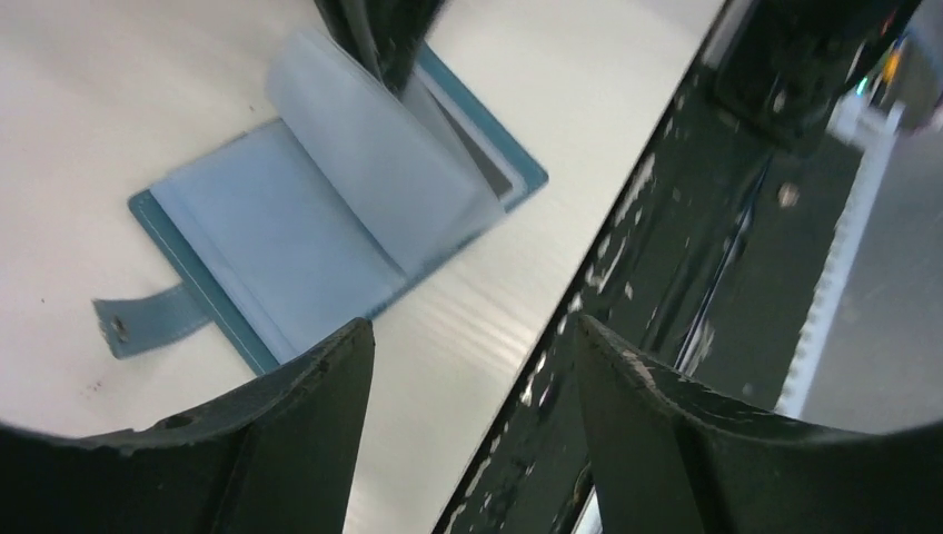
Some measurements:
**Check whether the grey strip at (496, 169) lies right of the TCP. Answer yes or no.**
yes

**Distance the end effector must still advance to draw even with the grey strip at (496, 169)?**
10.3 centimeters

